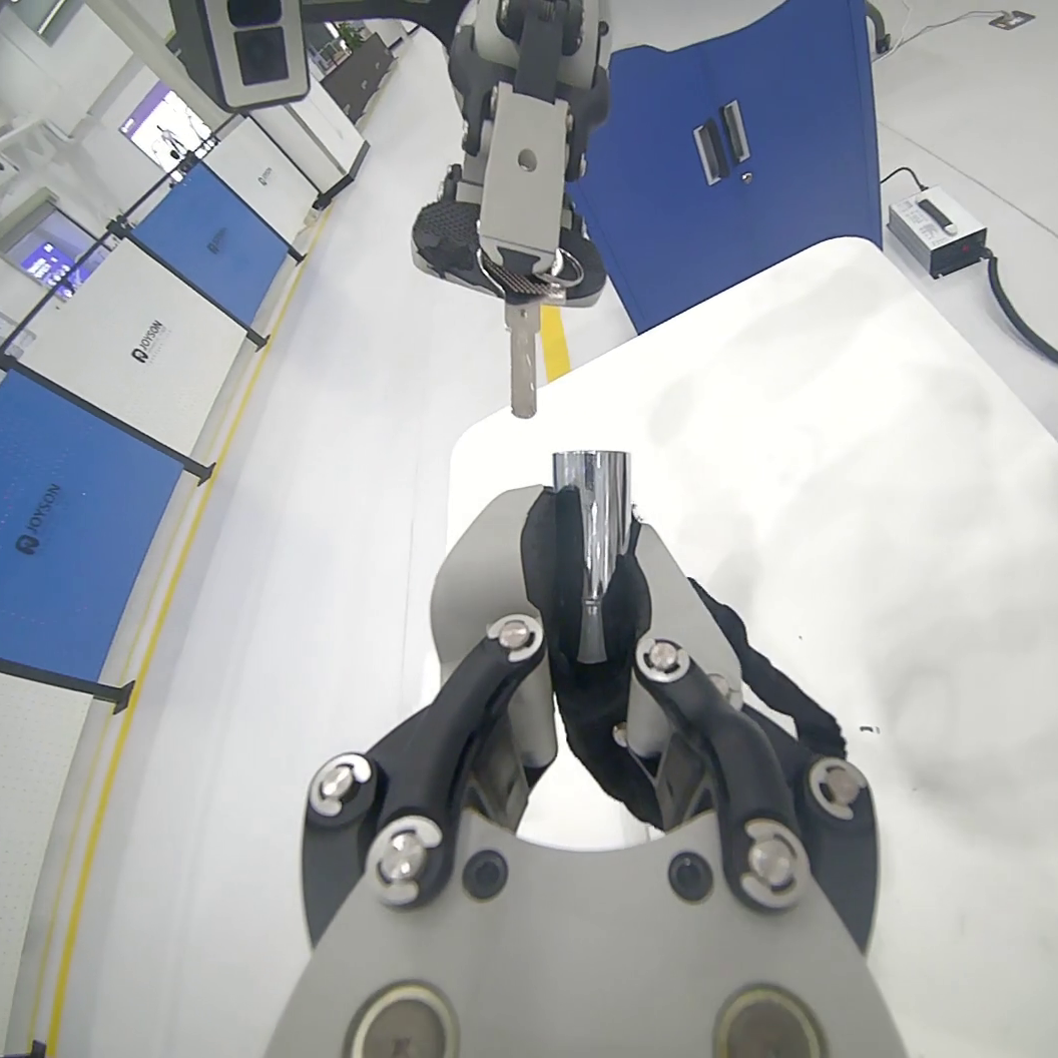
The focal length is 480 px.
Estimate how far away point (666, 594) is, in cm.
10.4
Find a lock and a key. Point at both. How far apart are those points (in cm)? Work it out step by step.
Lock: pixel (594, 542), depth ≈ 11.6 cm
Key: pixel (522, 362), depth ≈ 13.5 cm
Difference across the image ≈ 5.5 cm
Depth difference = 13.5 − 11.6 = 1.9 cm
Straight-line distance = √(difference across the image² + depth difference²) = √(5.5² + 1.9²) = 5.8 cm
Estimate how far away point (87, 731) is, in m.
2.06
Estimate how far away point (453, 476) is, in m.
0.68
